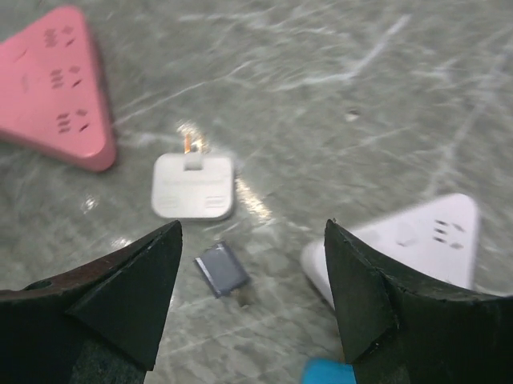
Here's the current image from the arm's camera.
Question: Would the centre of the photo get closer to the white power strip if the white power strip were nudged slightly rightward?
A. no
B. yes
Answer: A

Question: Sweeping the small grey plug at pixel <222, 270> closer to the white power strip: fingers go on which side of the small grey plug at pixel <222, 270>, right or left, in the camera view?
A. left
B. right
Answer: A

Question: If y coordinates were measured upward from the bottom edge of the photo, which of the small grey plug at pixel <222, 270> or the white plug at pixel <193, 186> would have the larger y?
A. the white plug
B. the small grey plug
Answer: A

